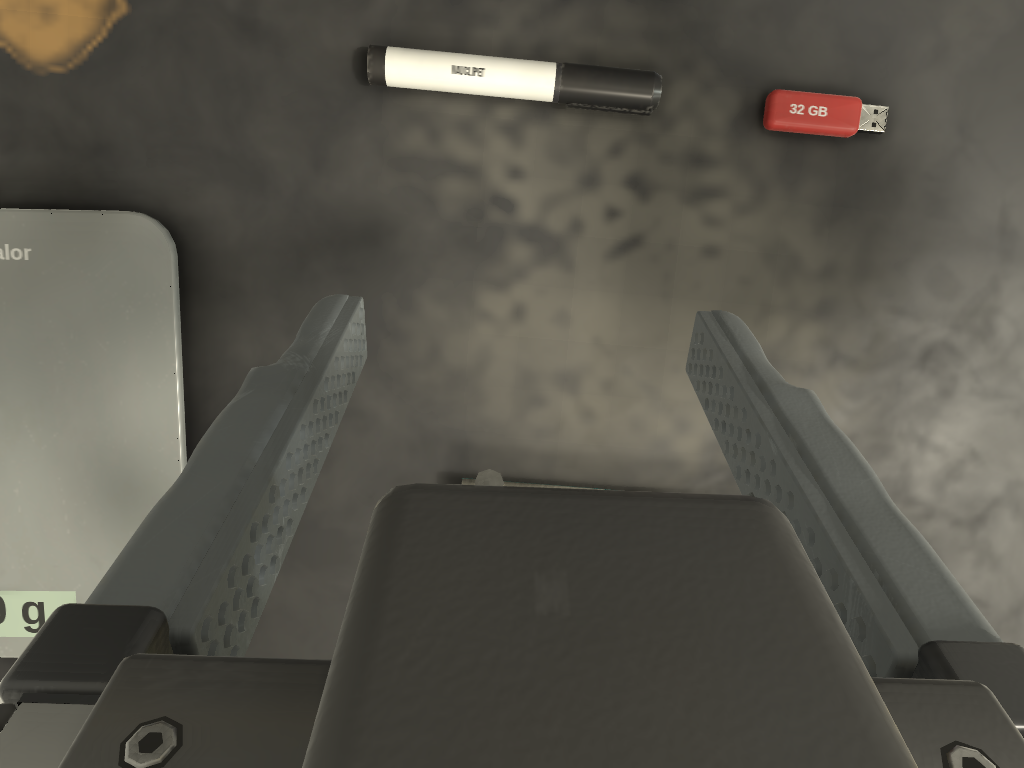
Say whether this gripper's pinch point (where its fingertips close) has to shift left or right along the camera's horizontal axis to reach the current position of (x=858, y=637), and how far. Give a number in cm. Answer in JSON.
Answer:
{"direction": "right", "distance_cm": 4.0}

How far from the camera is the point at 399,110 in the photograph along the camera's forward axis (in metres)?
0.324

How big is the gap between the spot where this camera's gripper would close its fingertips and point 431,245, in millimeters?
179

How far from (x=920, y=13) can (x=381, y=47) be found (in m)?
0.257

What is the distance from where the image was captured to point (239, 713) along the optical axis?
5.7 centimetres

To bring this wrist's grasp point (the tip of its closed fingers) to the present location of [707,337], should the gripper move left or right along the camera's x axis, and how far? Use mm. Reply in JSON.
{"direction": "right", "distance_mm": 41}

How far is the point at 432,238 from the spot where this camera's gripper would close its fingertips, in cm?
18.0

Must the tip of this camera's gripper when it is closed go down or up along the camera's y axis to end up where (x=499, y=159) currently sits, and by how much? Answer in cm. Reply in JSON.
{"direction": "up", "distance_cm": 9.7}

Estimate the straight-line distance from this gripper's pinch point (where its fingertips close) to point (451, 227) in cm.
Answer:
17.9

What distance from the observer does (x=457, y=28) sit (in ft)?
1.050

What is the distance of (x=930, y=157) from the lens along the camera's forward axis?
332mm

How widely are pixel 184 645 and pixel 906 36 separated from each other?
39.0 cm

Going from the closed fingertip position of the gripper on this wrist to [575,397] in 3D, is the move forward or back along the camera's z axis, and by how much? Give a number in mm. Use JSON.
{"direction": "forward", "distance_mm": 175}

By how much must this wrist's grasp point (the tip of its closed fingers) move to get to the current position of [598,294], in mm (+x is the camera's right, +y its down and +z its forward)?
(39, -32, 169)

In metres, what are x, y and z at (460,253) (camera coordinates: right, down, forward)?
(-0.025, -0.065, 0.333)

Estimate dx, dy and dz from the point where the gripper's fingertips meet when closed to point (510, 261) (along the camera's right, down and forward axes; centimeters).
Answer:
(-0.5, -4.8, 16.6)

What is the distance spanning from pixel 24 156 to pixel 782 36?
0.369 meters

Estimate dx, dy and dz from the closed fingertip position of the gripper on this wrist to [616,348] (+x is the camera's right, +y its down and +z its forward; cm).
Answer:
(4.9, -0.5, 17.2)

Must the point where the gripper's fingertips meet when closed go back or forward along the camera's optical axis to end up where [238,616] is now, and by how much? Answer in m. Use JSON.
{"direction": "back", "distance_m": 0.078}

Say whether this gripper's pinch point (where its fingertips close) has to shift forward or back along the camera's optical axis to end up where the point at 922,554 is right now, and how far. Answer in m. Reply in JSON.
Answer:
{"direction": "back", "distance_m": 0.076}
